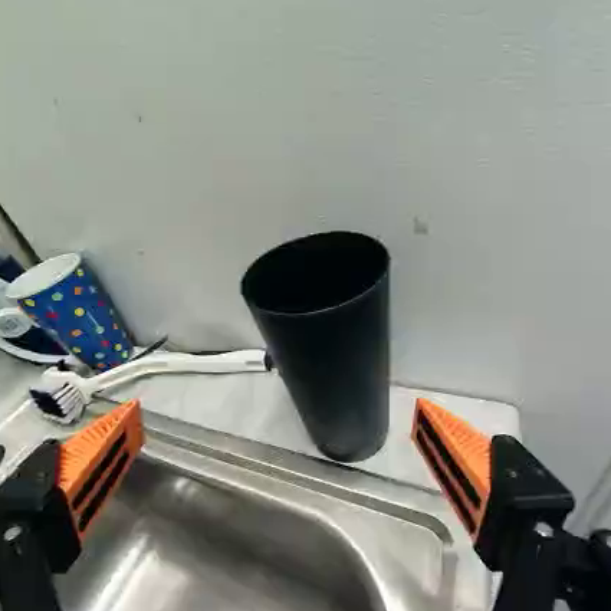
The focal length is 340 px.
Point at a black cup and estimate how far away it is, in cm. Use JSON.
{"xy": [317, 292], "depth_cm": 25.2}
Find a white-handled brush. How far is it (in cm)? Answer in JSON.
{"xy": [62, 396], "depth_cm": 38.4}
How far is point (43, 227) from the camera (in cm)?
41.3
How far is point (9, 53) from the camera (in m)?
0.270
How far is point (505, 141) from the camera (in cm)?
17.9
